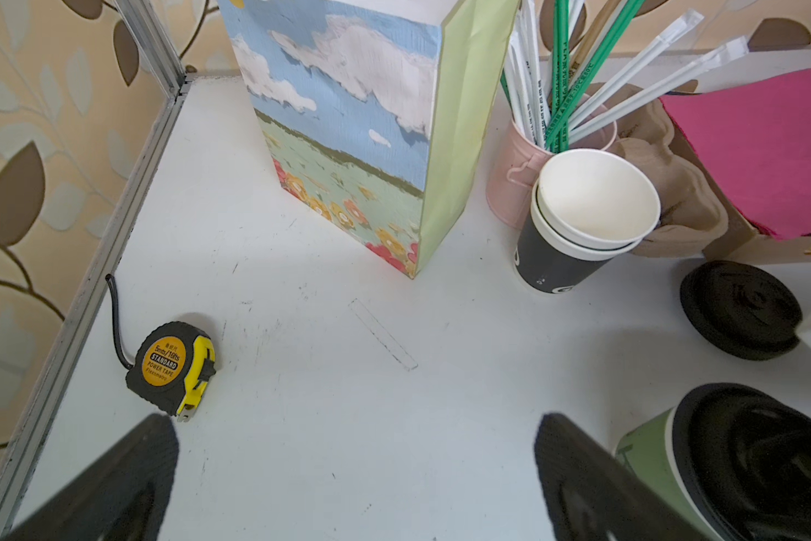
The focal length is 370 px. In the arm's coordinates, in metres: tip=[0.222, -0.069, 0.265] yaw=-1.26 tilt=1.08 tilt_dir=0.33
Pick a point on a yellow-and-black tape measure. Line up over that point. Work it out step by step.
Yellow-and-black tape measure: pixel (173, 361)
Spot straight below the gripper: (367, 486)
Error right in the picture ≈ -0.177 m
Error up in the picture ≈ 0.091 m
Picture right, in the arm's axes = (cos(yaw), sin(yaw)) = (cos(-1.26), sin(-1.26)) = (0.306, -0.952)
Picture up, in the arm's axes = (-sin(yaw), cos(yaw)) = (0.952, 0.306)
Move = error right × picture right + error up × picture up = -0.177 × (0.306, -0.952) + 0.091 × (0.952, 0.306) = (0.032, 0.196) m
New position = tip + move = (0.222, -0.069) + (0.032, 0.196) = (0.254, 0.127) m
Length of the move = √(0.032² + 0.196²) = 0.199 m
Already lined up (within 0.02 m)? 0.199 ≥ 0.02, so no
